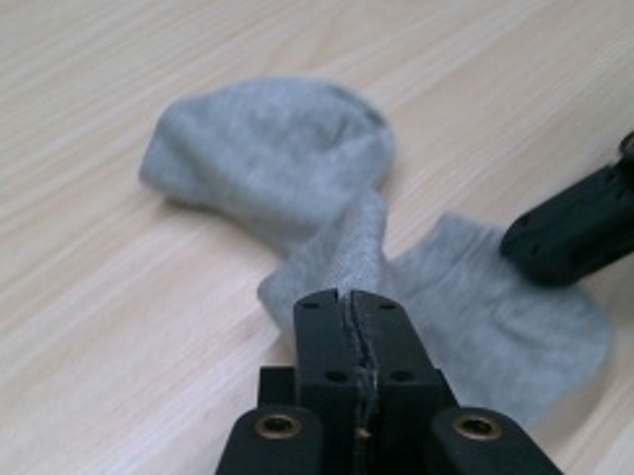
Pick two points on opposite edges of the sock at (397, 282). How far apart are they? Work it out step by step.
Actual span: about 16.3 cm
Endpoints: (189, 100), (544, 411)
Span in the image = sqrt((544 - 189)^2 + (411 - 100)^2) = 472 px
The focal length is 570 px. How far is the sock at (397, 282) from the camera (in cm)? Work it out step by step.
Distance = focal length * actual span / span in the image = 570 * 16.3 / 472 = 19.7 cm
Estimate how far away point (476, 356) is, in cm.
17.4
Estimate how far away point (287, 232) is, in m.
0.196
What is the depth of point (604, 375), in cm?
17.5
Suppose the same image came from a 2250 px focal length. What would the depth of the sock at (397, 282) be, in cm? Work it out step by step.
Distance = focal length * actual span / span in the image = 2250 * 16.3 / 472 = 77.7 cm
